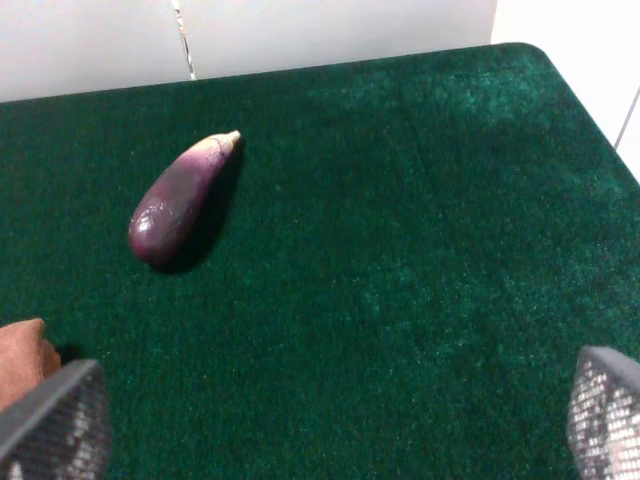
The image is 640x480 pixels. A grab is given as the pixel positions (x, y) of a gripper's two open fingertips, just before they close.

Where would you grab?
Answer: [[159, 173], [229, 211]]

